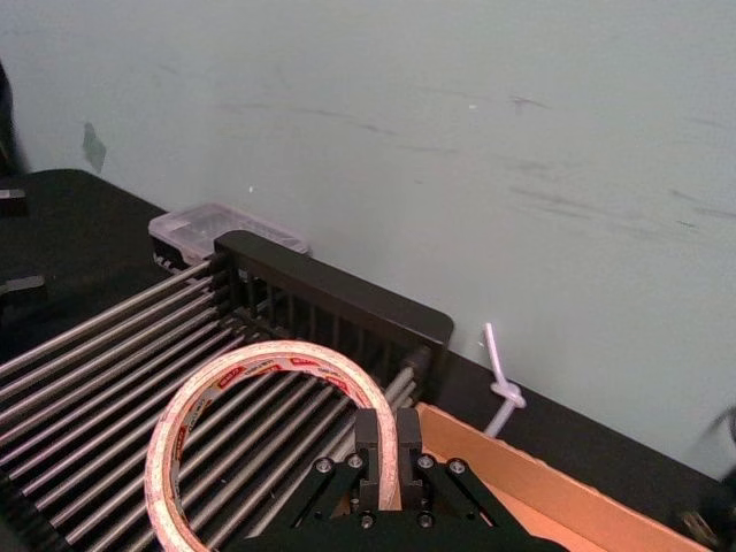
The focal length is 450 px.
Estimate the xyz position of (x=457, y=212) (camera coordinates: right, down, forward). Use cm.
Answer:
(6.9, -5.6, 36.2)

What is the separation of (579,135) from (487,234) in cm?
9.7

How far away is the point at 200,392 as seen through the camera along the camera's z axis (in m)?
0.181

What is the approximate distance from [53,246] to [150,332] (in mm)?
280

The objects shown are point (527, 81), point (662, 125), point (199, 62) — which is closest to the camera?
point (662, 125)

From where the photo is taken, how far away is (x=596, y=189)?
296mm

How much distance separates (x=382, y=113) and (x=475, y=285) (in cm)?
16.1

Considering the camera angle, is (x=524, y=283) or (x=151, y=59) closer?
(x=524, y=283)

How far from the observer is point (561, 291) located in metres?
0.339

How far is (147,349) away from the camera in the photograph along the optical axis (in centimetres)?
34.8

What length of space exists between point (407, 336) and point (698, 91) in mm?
217

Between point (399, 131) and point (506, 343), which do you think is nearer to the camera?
point (399, 131)

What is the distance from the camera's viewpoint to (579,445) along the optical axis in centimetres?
33.4

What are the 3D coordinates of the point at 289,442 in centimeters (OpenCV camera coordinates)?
(-5.7, 11.2, 31.6)

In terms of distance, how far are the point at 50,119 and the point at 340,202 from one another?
589mm

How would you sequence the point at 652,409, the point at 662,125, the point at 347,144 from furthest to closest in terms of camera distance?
the point at 347,144 → the point at 652,409 → the point at 662,125

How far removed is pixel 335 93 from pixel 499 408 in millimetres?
293

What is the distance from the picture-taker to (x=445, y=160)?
0.350m

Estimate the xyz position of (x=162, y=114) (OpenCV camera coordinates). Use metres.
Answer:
(-0.250, -0.202, 0.540)

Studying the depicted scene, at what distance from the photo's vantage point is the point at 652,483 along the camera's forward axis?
1.020 feet

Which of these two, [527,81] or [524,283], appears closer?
[527,81]

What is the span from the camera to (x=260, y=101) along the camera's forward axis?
43.8 cm

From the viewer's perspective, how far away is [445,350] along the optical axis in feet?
0.974
